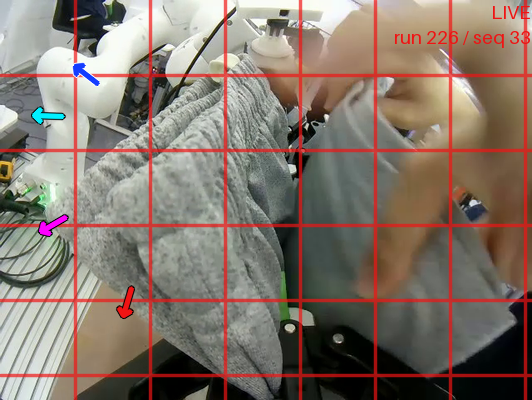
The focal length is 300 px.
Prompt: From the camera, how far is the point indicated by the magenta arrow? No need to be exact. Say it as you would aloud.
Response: fifty-nine centimetres

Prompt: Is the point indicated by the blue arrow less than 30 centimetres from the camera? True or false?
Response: false

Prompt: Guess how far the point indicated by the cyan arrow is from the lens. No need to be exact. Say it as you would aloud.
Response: one hundred ninety centimetres

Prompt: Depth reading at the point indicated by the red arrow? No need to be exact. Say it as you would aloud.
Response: forty-three centimetres

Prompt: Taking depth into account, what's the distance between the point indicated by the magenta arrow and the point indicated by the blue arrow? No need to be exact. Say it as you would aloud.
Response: thirty-nine centimetres

